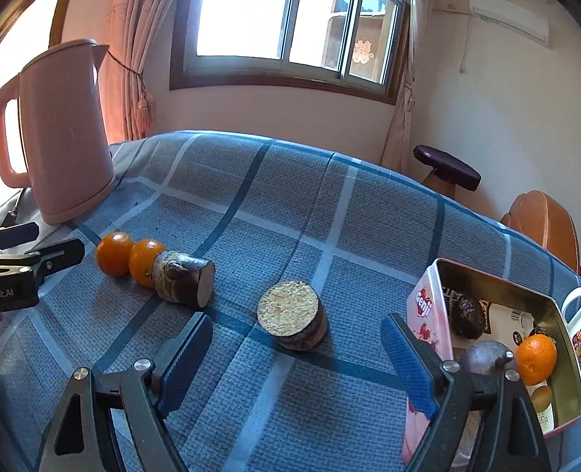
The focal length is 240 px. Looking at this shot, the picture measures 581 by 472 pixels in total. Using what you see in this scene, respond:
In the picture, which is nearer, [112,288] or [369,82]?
[112,288]

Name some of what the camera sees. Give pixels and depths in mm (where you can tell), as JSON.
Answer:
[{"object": "kiwi", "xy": [543, 397]}, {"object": "dark round fruit", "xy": [485, 358], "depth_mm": 98}, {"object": "pink tin", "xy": [425, 305], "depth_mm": 147}]

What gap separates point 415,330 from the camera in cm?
15.0

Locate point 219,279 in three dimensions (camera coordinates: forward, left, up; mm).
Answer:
(182, 56, -34)

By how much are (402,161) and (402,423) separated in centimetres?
236.7

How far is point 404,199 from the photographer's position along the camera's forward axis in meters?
0.23

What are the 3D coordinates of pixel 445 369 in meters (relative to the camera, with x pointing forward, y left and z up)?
(0.062, -0.054, -0.046)

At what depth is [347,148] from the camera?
1.76 meters

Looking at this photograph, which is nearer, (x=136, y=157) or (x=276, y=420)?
(x=276, y=420)

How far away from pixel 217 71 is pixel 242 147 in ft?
3.06

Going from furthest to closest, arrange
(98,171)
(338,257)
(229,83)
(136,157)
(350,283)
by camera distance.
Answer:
(229,83) → (136,157) → (98,171) → (338,257) → (350,283)

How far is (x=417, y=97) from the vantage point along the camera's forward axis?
1.84 metres

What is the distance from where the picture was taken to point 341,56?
130.9 cm

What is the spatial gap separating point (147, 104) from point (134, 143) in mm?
542

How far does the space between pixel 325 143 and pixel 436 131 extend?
124.6 centimetres

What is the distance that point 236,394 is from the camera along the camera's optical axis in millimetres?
114

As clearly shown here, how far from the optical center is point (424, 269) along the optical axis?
0.21 meters

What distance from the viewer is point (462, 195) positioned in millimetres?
1890
